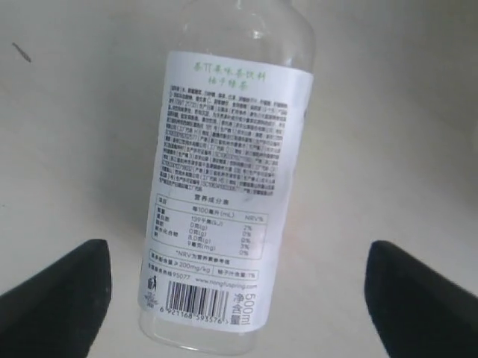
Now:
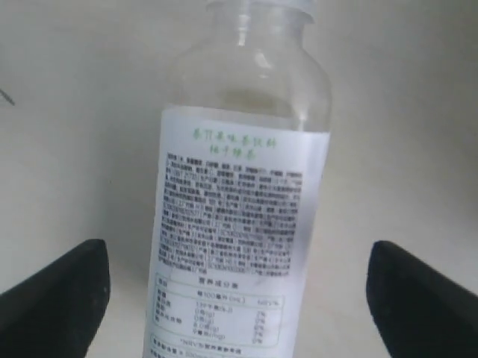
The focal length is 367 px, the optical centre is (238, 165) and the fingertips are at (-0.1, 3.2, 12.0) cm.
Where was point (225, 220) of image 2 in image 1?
[219, 143]
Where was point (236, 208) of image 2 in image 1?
[229, 132]
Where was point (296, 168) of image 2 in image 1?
[283, 99]
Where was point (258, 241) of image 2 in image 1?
[247, 162]
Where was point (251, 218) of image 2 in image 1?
[242, 141]
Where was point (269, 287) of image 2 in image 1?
[255, 204]
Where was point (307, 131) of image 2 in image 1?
[293, 68]
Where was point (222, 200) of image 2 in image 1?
[218, 125]
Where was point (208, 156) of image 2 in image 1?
[207, 87]
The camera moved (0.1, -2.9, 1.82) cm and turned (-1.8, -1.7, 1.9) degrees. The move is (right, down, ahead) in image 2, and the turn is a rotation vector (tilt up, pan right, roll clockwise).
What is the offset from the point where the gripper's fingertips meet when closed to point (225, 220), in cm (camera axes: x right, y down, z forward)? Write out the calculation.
Same point in image 1: (219, 143)
Lens distortion: small
Without the rotation = (219, 143) rotated by (1.8, 1.7, -1.9) degrees = (229, 132)
Parallax in y = 132 − 220 = -88 px
Pixels from centre = 132 − 165 = -33 px
Depth = (focal length × move down − pixels from centre × move ahead) ÷ parallax = (367 × (-2.9) − (-33) × 1.82) ÷ (-88) = (-1064.3 − (-60.06)) ÷ (-88) = -1004.24 ÷ (-88) = 11.4 cm
Right of the camera = (x − centre x) × depth ÷ focal length = (225 − 238) × 11.4 ÷ 367 = -0.4 cm
Down from the camera = (y − centre y) × depth ÷ focal length = (220 − 165) × 11.4 ÷ 367 = 1.7 cm
Offset = (right, down, depth) − fingertips = (-0.4, 1.7, 11.4) − (-0.1, 3.2, 12.0) = (-0.3, -1.5, -0.6) cm
Is that point where the fingertips would close? maybe
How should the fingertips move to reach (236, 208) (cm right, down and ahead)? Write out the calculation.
Same point in image 1: (229, 132)
Lens distortion: small
Without the rotation = (229, 132) rotated by (1.8, 1.7, -1.9) degrees = (239, 120)
Parallax in y = 120 − 208 = -88 px
Pixels from centre = 120 − 165 = -45 px
Depth = (focal length × move down − pixels from centre × move ahead) ÷ parallax = (367 × (-2.9) − (-45) × 1.82) ÷ (-88) = (-1064.3 − (-81.9)) ÷ (-88) = -982.4 ÷ (-88) = 11.2 cm
Right of the camera = (x − centre x) × depth ÷ focal length = (236 − 238) × 11.2 ÷ 367 = -0.1 cm
Down from the camera = (y − centre y) × depth ÷ focal length = (208 − 165) × 11.2 ÷ 367 = 1.3 cm
Offset = (right, down, depth) − fingertips = (-0.1, 1.3, 11.2) − (-0.1, 3.2, 12.0) = (0.0, -1.9, -0.8) cm
Is that point where the fingertips would close? no
